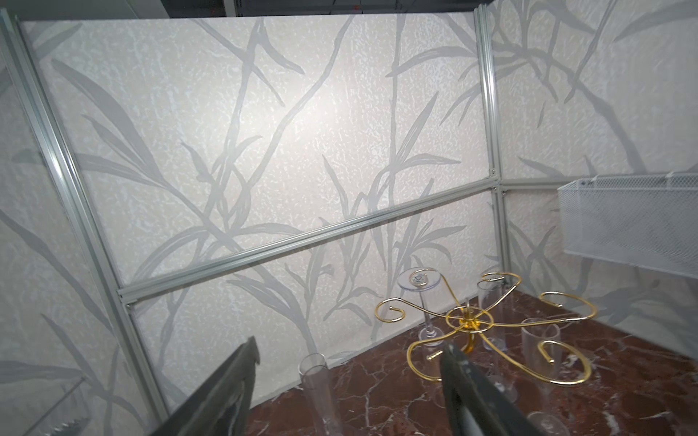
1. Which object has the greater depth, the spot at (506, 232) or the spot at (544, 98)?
The spot at (506, 232) is farther.
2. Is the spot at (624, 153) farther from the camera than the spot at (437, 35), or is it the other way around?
the spot at (437, 35)
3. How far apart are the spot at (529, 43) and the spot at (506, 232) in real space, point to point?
That's roughly 0.601 m.
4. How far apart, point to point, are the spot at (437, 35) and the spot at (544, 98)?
roughly 0.383 m
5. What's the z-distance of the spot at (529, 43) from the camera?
Roughly 0.750 m from the viewpoint.
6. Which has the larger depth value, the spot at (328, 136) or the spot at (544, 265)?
The spot at (544, 265), I'd say.
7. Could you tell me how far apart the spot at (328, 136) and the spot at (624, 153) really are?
Approximately 0.766 m.
